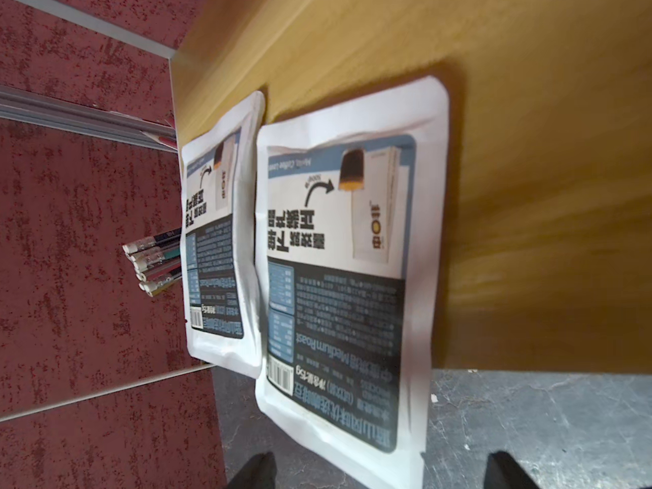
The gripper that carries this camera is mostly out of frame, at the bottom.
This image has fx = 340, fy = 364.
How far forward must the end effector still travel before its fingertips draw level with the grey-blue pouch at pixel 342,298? 4.4 cm
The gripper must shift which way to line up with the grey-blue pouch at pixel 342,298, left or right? Left
